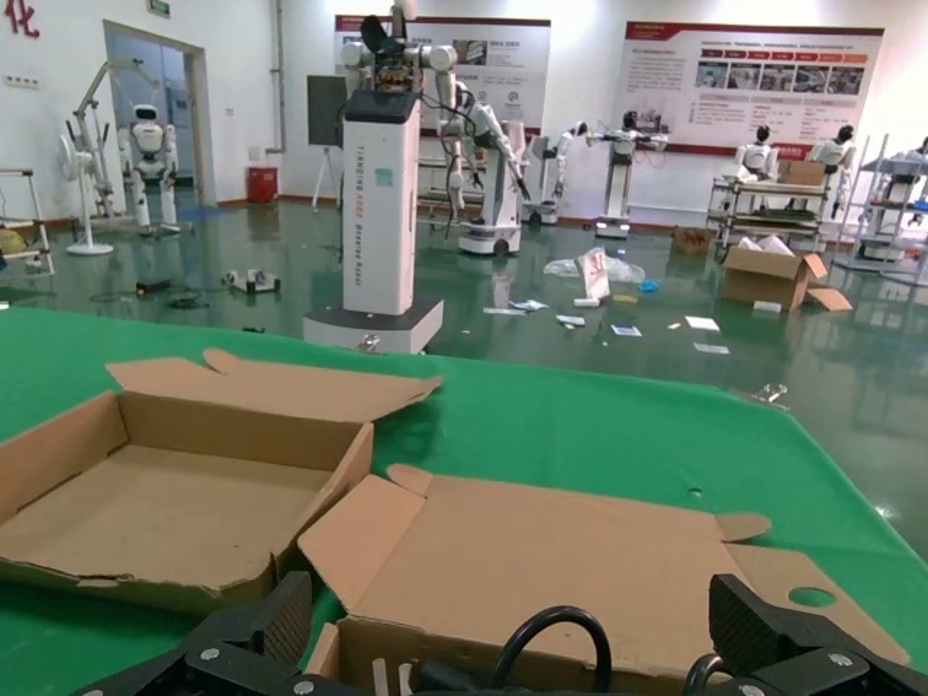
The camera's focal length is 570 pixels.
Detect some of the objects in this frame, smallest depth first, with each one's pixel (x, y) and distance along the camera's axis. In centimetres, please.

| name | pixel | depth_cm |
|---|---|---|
| black cable | [544, 619] | 24.6 |
| open cardboard box | [422, 566] | 35.0 |
| open cardboard box | [192, 487] | 47.1 |
| white mobile robot | [379, 308] | 271.3 |
| white mobile robot | [254, 282] | 409.6 |
| open cardboard box | [751, 276] | 438.7 |
| clear plastic bag | [619, 271] | 487.1 |
| white standing fan | [73, 164] | 491.6 |
| white humanoid robot | [157, 144] | 514.7 |
| white humanoid robot | [837, 154] | 516.6 |
| white humanoid robot | [498, 228] | 532.6 |
| white humanoid robot | [757, 160] | 534.9 |
| red and white poster | [709, 89] | 588.5 |
| red and white poster | [503, 63] | 610.3 |
| white humanoid robot | [615, 222] | 628.1 |
| white mobile robot | [545, 212] | 635.8 |
| red bin | [263, 181] | 681.3 |

